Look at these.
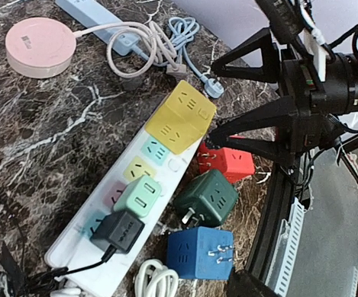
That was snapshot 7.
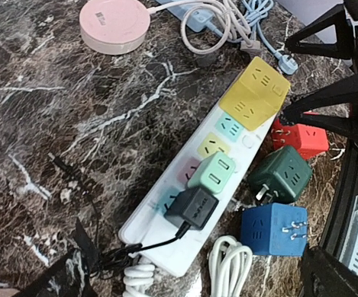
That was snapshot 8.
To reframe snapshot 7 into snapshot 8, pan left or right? left
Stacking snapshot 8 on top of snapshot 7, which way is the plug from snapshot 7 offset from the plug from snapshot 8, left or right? left
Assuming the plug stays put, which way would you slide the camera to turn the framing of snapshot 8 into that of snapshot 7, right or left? right
